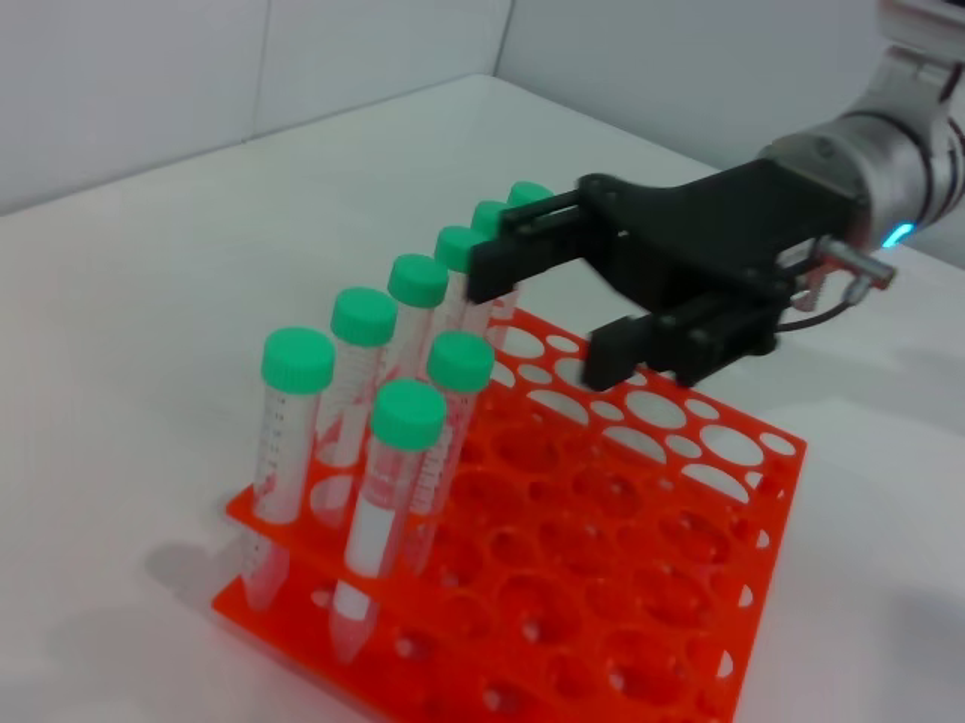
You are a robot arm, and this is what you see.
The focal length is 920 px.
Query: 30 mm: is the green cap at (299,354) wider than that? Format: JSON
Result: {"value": false}
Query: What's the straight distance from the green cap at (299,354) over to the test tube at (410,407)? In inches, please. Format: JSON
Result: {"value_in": 1.4}
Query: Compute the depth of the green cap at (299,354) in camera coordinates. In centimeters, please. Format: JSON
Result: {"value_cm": 26.2}
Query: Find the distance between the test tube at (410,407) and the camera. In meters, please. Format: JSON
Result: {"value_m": 0.256}
